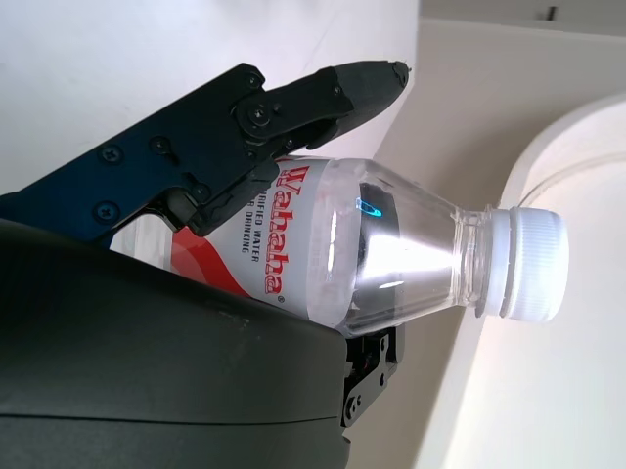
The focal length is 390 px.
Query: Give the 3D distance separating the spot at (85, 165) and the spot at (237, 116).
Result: 3 centimeters
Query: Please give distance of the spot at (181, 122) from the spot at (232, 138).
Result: 1 centimeter
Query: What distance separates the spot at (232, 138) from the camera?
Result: 8 centimeters
